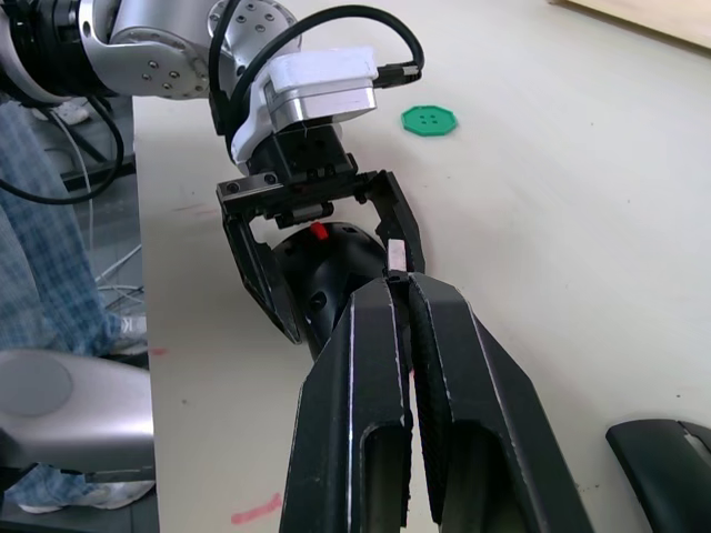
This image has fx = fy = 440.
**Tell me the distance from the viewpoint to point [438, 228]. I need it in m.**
roughly 0.292 m

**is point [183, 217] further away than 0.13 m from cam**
yep

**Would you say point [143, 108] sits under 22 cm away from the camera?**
nope

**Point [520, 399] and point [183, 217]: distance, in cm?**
roughly 28.7 cm

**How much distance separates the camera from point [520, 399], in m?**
roughly 0.063 m

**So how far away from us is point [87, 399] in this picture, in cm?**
roughly 37.6 cm

